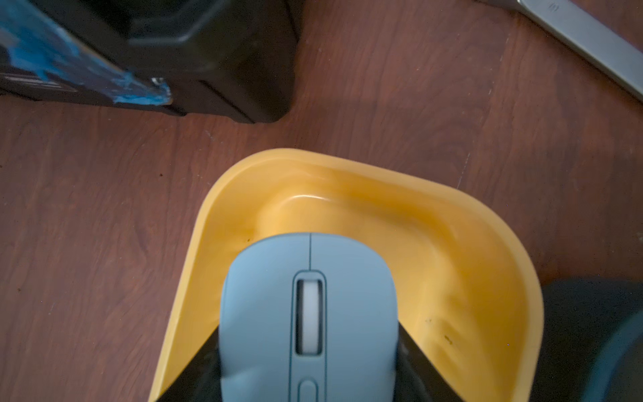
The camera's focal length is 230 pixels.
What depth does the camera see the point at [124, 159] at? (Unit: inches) 8.6 in.
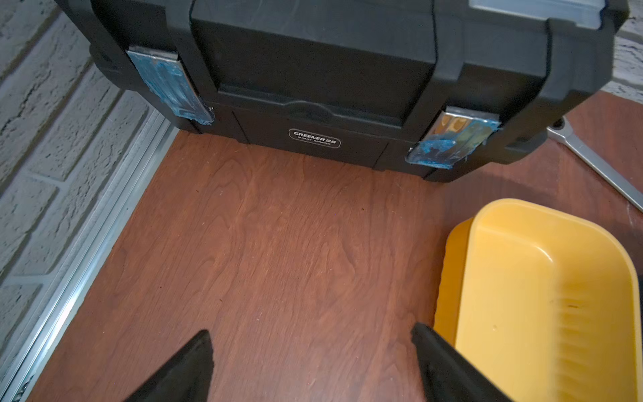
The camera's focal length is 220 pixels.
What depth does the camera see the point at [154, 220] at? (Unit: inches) 11.5 in.
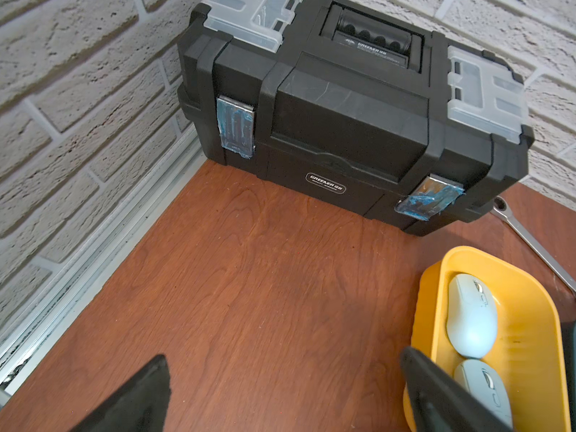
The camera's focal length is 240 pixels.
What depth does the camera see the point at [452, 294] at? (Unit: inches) 13.8 in.
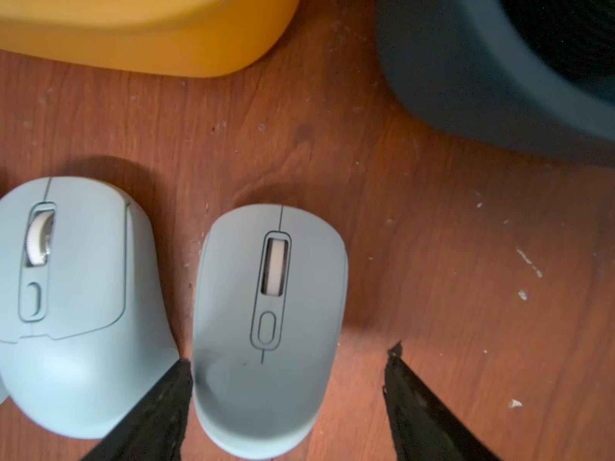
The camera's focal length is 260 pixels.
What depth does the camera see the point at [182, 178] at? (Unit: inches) 4.3 in.
